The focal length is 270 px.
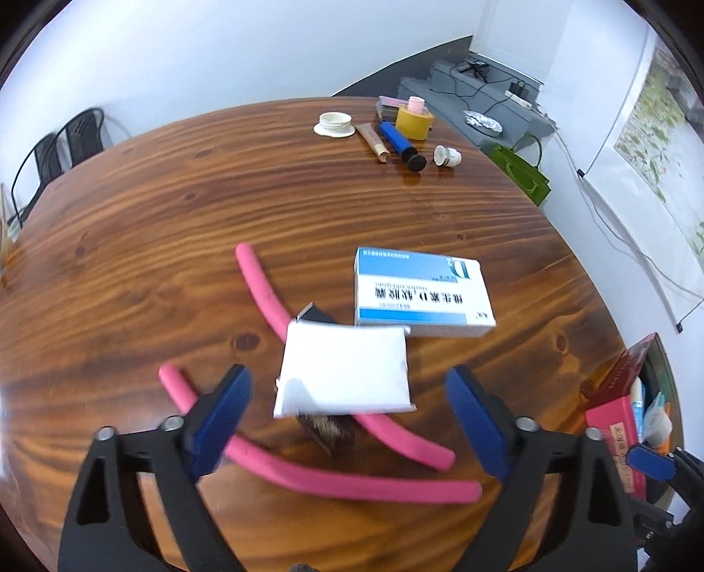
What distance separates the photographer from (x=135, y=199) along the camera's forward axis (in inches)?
10.39

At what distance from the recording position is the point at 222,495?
12.7 centimetres

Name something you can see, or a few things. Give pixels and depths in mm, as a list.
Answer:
- small white jar (448, 156): 330 mm
- white lid (335, 125): 355 mm
- wooden table (132, 273): 207 mm
- white packet (343, 370): 151 mm
- beige tube (373, 141): 339 mm
- blue-and-white box (418, 295): 196 mm

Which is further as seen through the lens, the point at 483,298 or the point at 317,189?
the point at 317,189

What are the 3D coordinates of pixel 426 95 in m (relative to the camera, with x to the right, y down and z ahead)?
(0.460, -1.162, 1.207)

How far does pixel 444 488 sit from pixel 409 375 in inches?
3.39

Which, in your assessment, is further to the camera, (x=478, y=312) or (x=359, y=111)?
(x=359, y=111)

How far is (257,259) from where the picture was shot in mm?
214

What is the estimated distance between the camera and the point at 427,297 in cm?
19.6

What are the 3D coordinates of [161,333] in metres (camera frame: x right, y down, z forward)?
(-0.150, 0.030, 0.181)

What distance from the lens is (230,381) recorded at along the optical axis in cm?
9.3

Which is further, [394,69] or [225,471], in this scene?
[394,69]

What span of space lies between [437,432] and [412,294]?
0.103 metres

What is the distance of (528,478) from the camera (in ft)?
0.149

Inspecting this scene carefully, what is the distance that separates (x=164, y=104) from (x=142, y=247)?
1.619 meters

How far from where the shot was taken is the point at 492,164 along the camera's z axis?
1.301 feet

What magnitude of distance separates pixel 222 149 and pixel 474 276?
1.224 feet

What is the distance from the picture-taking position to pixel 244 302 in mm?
205
